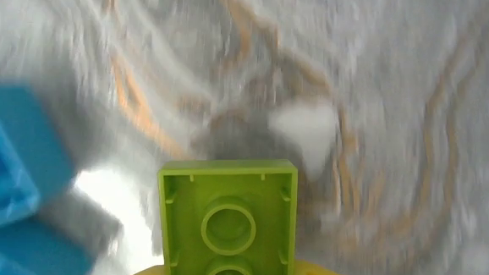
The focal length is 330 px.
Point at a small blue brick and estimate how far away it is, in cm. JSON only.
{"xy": [12, 164], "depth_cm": 7.8}
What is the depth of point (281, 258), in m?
0.08
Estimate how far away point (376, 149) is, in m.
0.10
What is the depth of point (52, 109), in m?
0.10
